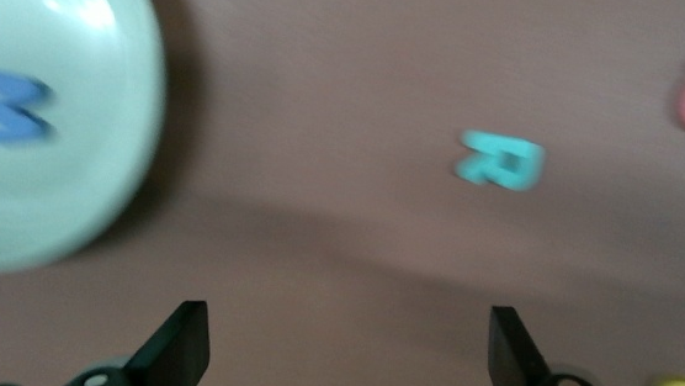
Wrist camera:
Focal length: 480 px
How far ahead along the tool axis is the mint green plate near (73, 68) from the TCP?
About 87 millimetres, forward only.
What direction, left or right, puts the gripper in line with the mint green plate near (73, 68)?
Easy: left.
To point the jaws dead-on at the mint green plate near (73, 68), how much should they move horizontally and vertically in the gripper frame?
Shift 147 millimetres left and 96 millimetres up.
